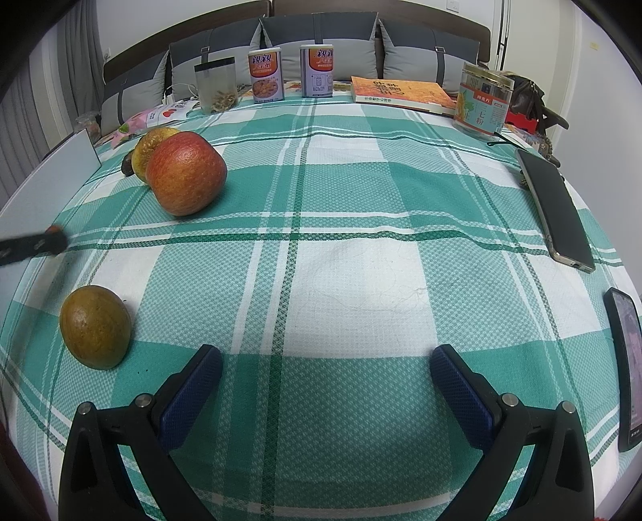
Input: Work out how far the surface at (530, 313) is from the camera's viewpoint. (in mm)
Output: 118 millimeters
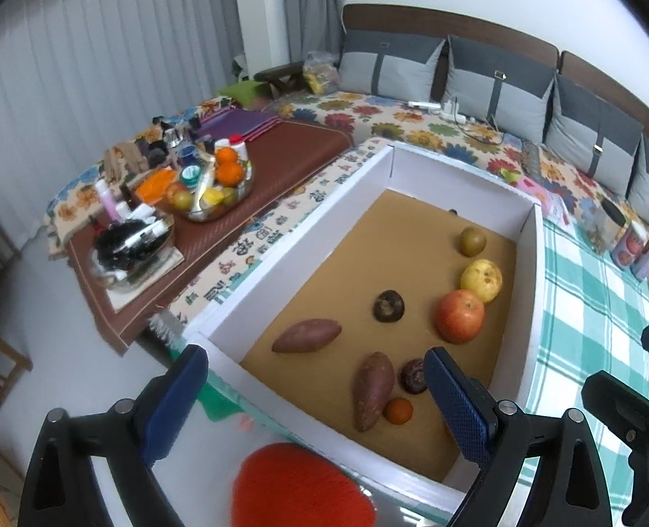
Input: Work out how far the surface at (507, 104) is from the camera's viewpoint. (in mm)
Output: 938 millimeters
